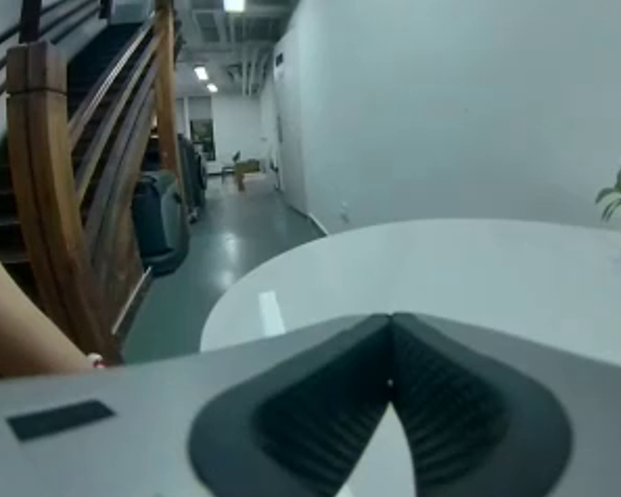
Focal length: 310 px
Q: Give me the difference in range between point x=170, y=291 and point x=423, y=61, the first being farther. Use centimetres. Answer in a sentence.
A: Relative to the camera, point x=170, y=291 is deeper than point x=423, y=61 by 132.8 cm.
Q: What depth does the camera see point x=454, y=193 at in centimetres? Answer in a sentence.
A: From where the picture was taken, point x=454, y=193 is about 84.5 cm away.
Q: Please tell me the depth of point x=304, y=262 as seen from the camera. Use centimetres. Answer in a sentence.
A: The estimated depth of point x=304, y=262 from the camera is 51.3 cm.
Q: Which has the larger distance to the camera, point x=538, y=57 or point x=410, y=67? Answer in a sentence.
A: Seen from the camera, of point x=538, y=57 and point x=410, y=67 the further one is point x=410, y=67.
